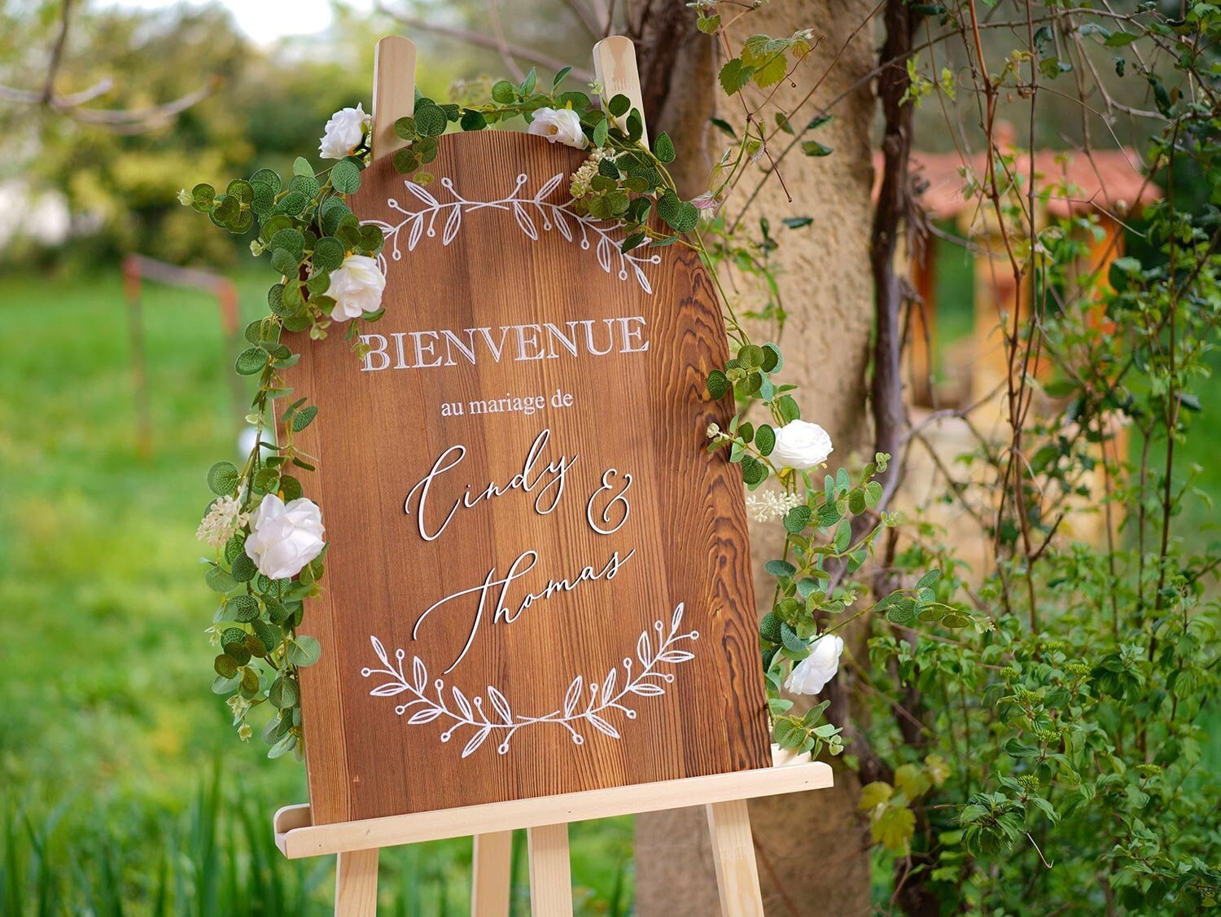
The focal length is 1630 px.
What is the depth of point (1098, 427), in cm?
186.3
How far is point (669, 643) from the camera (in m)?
1.461
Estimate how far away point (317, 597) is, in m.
1.394
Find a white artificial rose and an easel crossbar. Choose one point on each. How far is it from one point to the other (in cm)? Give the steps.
White artificial rose: pixel (285, 536), depth ~ 134.4 cm
Easel crossbar: pixel (539, 809), depth ~ 141.0 cm
Offset in the image plane ~ 31.6 cm
Depth offset = 141.0 - 134.4 = 6.6 cm
Straight-line distance = sqrt(offset in the image plane**2 + depth offset**2) = sqrt(31.6**2 + 6.6**2) = 32.3 cm
